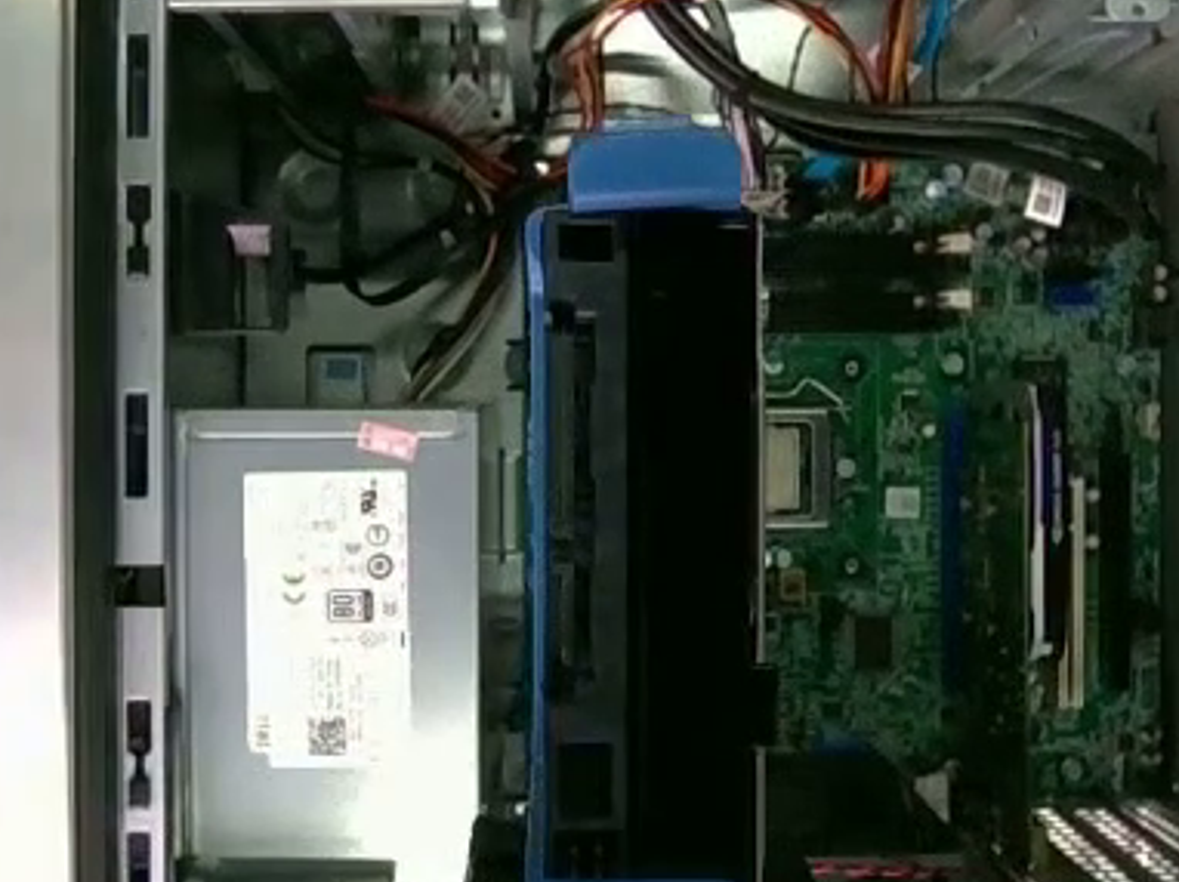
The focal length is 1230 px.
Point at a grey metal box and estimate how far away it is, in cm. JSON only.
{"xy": [325, 639], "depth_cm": 31.9}
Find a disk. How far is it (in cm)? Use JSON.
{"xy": [643, 550], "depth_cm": 12.6}
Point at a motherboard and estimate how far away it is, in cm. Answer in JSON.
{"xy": [939, 516], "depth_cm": 46.1}
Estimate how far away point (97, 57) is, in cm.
30.8
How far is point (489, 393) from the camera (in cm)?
46.8
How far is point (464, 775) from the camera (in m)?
0.320
